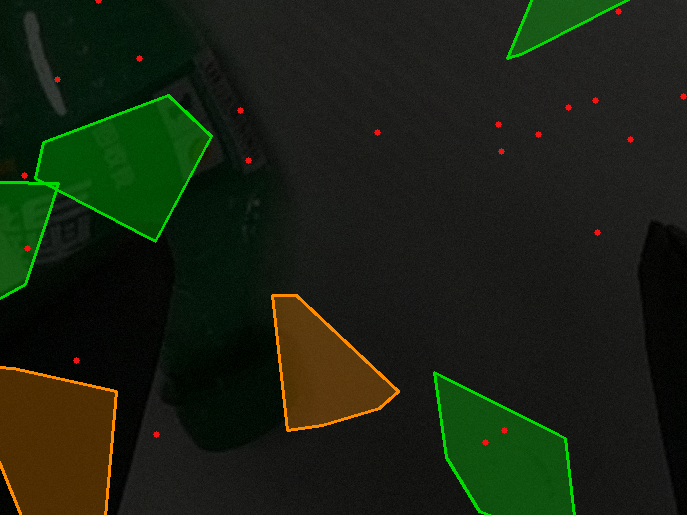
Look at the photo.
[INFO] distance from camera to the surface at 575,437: 27.0 cm.
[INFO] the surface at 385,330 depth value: 27.4 cm.
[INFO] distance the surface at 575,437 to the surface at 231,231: 10.5 cm.
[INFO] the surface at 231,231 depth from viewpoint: 24.8 cm.
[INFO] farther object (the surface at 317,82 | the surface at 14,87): The surface at 317,82.
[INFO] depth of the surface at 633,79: 24.5 cm.
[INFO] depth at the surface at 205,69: 23.5 cm.
